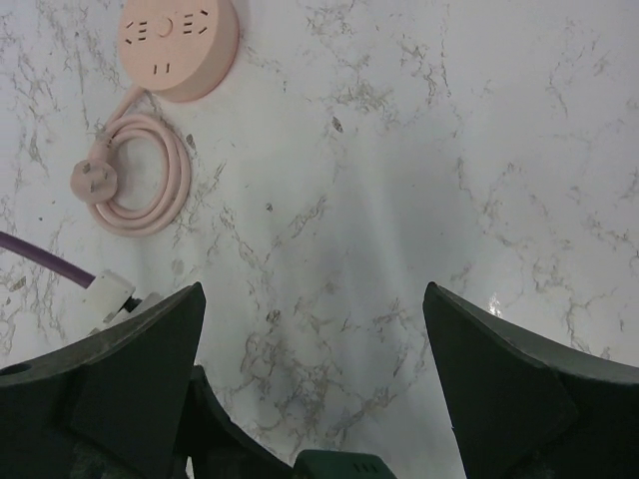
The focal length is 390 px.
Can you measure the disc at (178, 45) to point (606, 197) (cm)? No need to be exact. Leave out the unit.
32
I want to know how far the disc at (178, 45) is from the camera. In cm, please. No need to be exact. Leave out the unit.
30
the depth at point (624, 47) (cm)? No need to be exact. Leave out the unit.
23
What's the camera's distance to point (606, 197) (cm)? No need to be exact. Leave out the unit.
23
